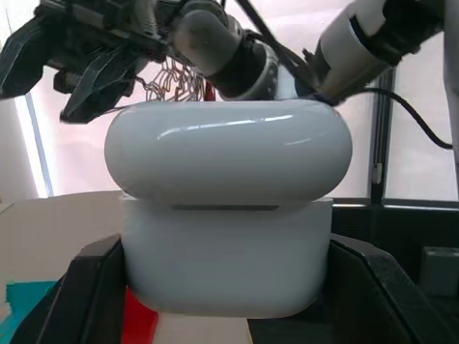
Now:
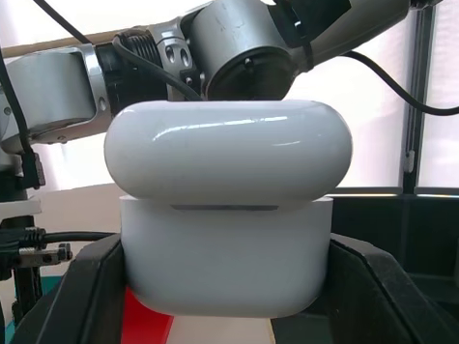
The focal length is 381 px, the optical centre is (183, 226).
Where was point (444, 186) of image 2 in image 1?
[409, 198]
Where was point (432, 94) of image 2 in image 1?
[398, 106]
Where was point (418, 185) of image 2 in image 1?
[385, 196]
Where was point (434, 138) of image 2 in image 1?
[399, 152]
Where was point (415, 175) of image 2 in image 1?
[382, 186]
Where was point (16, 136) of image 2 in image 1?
moved
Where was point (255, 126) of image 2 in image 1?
moved
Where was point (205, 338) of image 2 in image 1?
out of view
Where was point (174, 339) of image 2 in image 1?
out of view
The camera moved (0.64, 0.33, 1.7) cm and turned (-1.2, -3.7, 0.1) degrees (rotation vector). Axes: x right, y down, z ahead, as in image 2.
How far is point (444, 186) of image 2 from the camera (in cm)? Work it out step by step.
Match in image 1: (409, 198)
Lens distortion: too large to triangulate
Depth ≈ 109.9 cm
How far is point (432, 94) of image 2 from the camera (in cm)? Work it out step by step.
Match in image 1: (398, 106)
Lens distortion: too large to triangulate
Depth ≈ 102.3 cm
